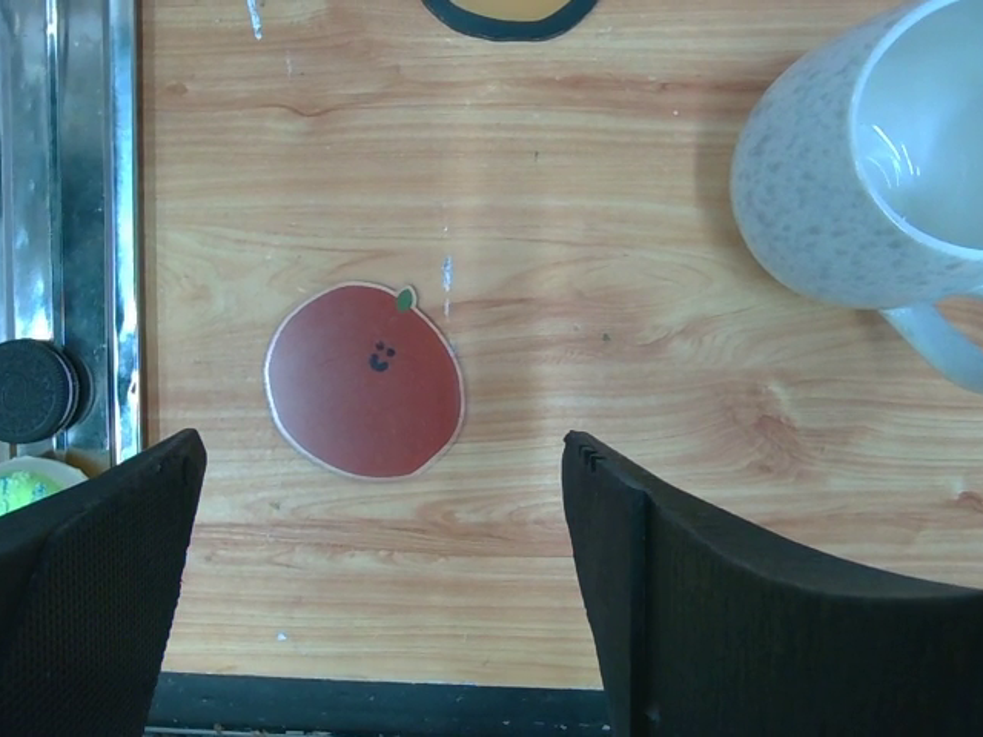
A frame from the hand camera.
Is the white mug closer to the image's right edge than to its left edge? Yes
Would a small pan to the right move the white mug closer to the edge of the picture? No
